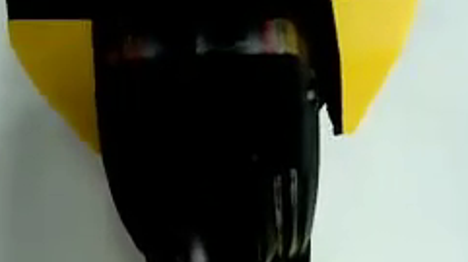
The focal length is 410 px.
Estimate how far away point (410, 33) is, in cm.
16.9
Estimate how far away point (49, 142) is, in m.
0.157
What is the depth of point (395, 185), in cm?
13.9
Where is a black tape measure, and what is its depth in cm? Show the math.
Pixel: (206, 113)
Endpoints: (100, 138), (317, 121)
Span in the image = sqrt((317 - 100)^2 + (138 - 121)^2) = 218 px
True span ≈ 4.4 cm
Distance = focal length * true span / span in the image = 410 * 4.4 / 218 = 8.3 cm
